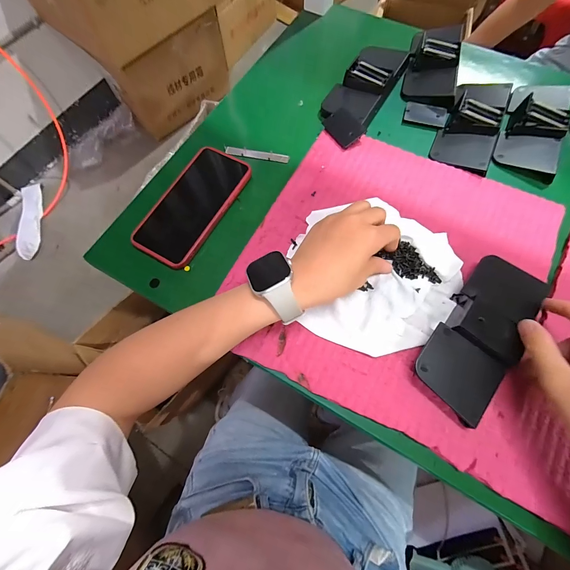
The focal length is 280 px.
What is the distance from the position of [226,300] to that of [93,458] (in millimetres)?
150

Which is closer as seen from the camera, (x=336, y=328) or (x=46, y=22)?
(x=336, y=328)

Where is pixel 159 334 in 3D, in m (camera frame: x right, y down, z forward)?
(-0.125, 0.049, 0.283)

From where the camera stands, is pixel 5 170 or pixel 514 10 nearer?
pixel 514 10

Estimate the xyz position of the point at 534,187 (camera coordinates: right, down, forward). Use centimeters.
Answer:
(31.5, -12.4, 36.0)

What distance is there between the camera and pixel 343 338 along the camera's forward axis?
11.55 inches

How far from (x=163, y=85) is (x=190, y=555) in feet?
5.113

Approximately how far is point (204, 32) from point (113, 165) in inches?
28.85

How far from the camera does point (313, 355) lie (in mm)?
294

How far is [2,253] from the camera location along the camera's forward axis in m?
1.207

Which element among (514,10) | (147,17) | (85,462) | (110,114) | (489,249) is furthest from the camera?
(110,114)

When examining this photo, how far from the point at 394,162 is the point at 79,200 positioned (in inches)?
59.46

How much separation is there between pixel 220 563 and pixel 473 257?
378 millimetres

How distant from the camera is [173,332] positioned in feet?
0.914

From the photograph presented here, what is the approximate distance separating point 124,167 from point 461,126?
1555 millimetres

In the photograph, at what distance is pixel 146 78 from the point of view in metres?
1.170

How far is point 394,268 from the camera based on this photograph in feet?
1.028

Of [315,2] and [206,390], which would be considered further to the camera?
[206,390]

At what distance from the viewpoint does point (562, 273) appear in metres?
0.316

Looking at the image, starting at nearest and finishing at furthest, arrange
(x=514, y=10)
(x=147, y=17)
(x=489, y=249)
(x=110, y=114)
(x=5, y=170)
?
1. (x=489, y=249)
2. (x=514, y=10)
3. (x=147, y=17)
4. (x=5, y=170)
5. (x=110, y=114)

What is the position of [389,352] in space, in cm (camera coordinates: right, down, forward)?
(10.5, 6.8, 28.7)

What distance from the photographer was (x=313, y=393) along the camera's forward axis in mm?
284

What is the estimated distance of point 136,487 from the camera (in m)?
0.892
